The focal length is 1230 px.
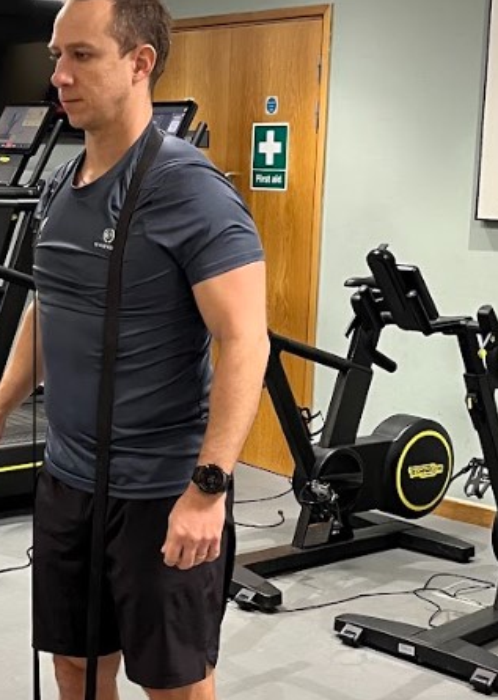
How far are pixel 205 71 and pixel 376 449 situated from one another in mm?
2924

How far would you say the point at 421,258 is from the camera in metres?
6.12

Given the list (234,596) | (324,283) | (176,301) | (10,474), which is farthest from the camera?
(324,283)

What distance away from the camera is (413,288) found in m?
4.47

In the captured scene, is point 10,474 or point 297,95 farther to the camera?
point 297,95

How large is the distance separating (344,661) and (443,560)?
1304 mm

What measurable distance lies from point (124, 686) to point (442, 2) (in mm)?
3694

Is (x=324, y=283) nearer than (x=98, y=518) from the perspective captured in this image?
No

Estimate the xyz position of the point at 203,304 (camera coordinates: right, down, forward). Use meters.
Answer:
(-0.08, -0.08, 2.10)

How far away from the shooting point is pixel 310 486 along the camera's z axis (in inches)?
194

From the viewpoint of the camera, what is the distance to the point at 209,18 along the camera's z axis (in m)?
6.99

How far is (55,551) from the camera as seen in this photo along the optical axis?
7.51ft

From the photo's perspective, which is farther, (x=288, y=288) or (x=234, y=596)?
(x=288, y=288)

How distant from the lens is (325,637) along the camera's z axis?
4.29 metres

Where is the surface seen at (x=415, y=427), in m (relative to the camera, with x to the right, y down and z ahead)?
(0.69, 0.32, 5.13)

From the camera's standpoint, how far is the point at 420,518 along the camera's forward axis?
562 cm

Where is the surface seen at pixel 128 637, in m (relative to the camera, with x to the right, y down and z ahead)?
(-0.22, 0.52, 2.21)

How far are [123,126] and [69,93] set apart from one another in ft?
0.36

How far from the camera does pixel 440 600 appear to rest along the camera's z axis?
15.6 feet

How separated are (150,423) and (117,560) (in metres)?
0.26

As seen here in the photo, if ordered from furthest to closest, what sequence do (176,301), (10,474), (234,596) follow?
(10,474)
(234,596)
(176,301)

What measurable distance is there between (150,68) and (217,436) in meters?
0.67

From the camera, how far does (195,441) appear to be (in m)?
2.23
